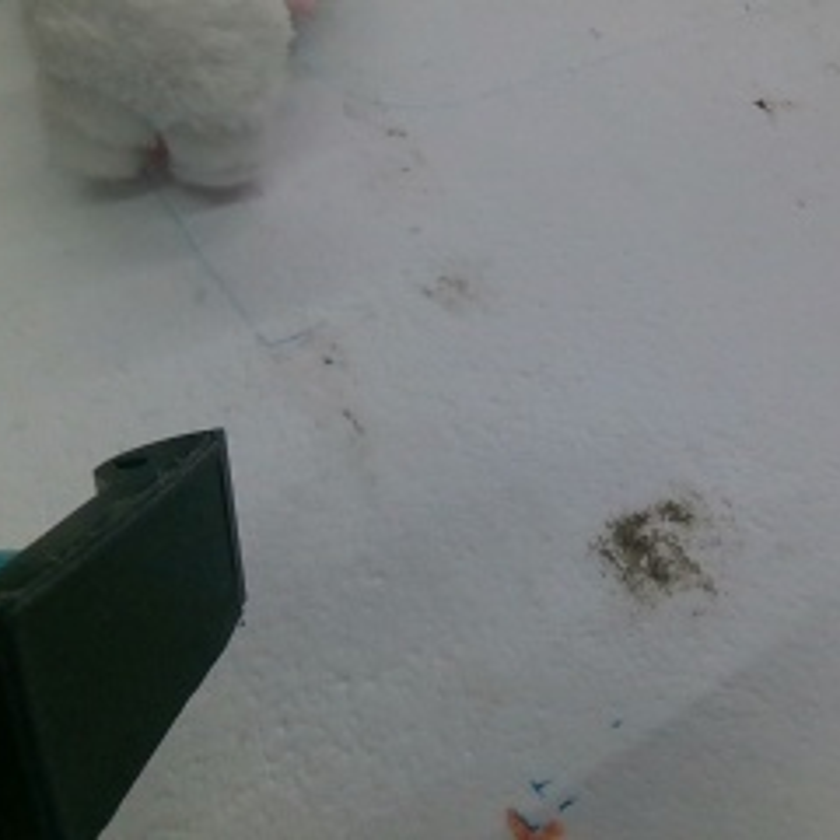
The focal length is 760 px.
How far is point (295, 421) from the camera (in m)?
0.15
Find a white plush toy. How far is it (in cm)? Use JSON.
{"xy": [162, 68], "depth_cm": 14.4}
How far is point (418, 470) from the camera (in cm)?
14.9
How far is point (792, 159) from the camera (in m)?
0.22
